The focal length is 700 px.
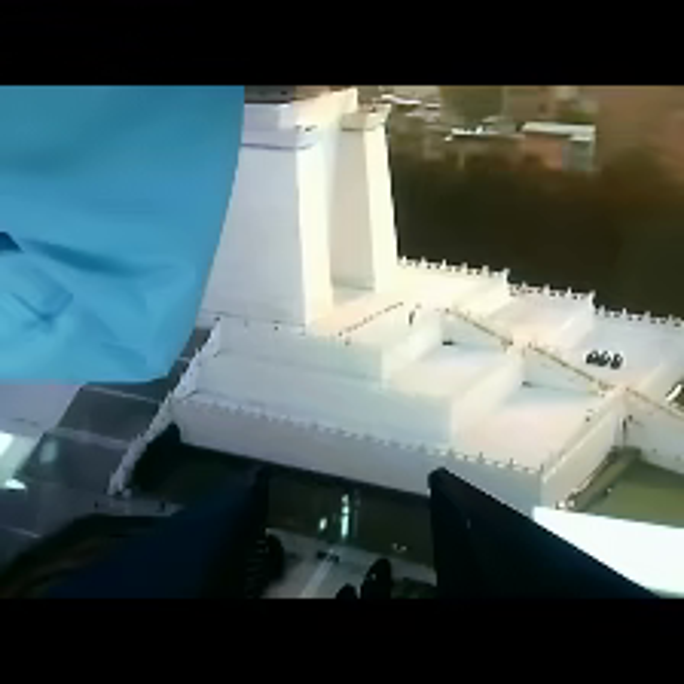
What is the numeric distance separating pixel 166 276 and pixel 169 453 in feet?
0.446

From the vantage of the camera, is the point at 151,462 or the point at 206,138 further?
the point at 151,462

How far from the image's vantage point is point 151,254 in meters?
0.319

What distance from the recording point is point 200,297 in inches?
13.15

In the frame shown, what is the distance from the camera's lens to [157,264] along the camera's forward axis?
1.054ft

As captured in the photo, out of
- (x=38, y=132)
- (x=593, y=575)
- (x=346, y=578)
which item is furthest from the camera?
(x=346, y=578)

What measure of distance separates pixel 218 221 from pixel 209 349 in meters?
0.099

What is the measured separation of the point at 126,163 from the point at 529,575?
0.257m

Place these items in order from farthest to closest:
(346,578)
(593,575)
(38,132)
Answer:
(346,578) → (38,132) → (593,575)

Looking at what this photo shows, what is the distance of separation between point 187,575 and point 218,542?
0.050 feet

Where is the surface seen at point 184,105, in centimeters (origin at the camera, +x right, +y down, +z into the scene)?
(-4.9, -11.8, 30.1)

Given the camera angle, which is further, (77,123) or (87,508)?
(87,508)

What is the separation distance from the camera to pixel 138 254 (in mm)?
319

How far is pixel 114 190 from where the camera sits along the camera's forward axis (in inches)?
12.12

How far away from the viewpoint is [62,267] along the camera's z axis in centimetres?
32.2

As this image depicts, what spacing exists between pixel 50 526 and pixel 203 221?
241 mm

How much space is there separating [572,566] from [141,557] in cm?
6.9

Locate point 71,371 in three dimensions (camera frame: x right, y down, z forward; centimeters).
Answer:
(-11.5, -0.5, 35.4)

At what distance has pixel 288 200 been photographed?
368 mm

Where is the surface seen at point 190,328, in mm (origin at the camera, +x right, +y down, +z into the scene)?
(-52, -25, 342)

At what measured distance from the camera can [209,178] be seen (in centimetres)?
31.2

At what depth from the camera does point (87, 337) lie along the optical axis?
34.7 cm
